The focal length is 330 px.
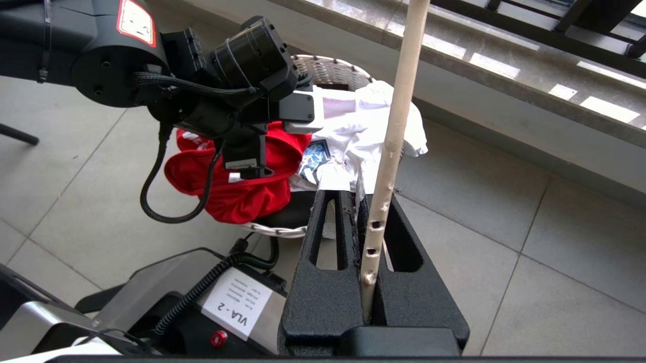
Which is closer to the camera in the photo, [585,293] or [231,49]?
[231,49]

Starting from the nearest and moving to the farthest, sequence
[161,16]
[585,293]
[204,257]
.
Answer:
1. [204,257]
2. [585,293]
3. [161,16]

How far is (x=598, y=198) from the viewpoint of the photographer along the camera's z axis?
0.819 m

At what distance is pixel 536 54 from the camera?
25.72 inches

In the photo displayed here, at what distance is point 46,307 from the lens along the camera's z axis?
1.735 feet

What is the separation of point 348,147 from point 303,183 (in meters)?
0.100

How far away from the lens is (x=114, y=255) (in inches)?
35.26

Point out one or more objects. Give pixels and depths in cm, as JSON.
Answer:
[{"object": "garment", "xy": [236, 197], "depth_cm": 53.3}]

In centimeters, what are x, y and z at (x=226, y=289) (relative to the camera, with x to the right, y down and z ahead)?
(-17.6, 19.8, 59.5)

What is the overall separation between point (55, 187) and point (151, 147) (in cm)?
30.4

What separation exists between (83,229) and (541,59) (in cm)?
120.8

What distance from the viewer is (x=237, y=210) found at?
1.793ft

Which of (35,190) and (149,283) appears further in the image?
(35,190)

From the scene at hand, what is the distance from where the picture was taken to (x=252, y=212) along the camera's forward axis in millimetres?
536

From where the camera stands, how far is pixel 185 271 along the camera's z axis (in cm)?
61.5

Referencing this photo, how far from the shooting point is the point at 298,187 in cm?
56.6

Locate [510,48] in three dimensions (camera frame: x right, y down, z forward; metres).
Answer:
(0.378, -0.267, 0.664)

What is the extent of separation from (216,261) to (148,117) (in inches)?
25.32
